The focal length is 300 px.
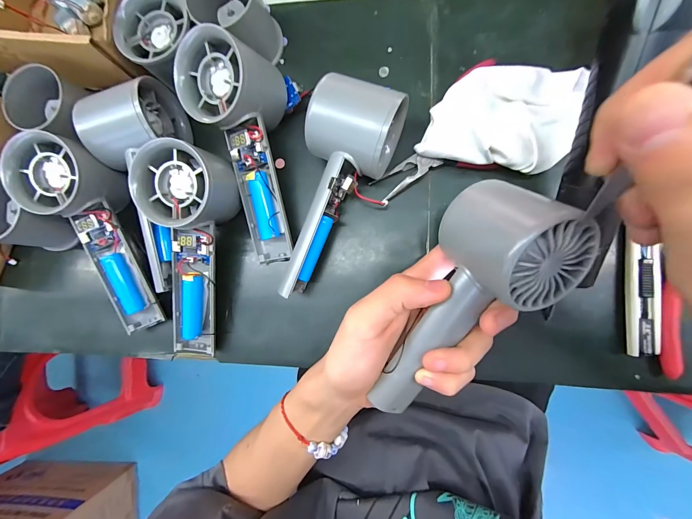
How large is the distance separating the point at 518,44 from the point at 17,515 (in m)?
1.44

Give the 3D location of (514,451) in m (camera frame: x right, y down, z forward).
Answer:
(0.188, 0.214, 0.330)

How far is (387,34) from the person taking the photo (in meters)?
0.24

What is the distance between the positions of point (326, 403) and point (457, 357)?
0.314ft

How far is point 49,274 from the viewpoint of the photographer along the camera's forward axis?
0.27 meters

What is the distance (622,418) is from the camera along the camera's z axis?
3.022 feet

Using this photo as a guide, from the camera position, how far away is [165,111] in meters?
0.24

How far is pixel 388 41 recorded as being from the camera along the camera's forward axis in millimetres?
240

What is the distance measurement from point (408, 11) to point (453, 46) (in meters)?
0.05

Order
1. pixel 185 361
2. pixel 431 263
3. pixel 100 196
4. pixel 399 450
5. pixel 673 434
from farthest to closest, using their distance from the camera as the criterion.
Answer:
pixel 185 361
pixel 673 434
pixel 399 450
pixel 100 196
pixel 431 263

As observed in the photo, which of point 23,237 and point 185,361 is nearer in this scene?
point 23,237

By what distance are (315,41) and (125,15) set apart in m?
0.14

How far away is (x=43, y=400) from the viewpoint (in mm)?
1008

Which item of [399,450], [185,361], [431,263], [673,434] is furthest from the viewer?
[185,361]

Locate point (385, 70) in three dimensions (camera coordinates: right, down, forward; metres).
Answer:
(0.032, -0.152, 0.239)

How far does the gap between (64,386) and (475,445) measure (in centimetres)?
138.9

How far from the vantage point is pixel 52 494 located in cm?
87.8

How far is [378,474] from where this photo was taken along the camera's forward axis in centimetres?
30.6

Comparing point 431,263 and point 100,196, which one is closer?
point 431,263

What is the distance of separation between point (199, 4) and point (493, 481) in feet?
1.65

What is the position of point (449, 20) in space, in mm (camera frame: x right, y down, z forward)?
(82, -189, 234)

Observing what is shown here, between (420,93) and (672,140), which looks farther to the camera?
(420,93)

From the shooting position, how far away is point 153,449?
1060mm
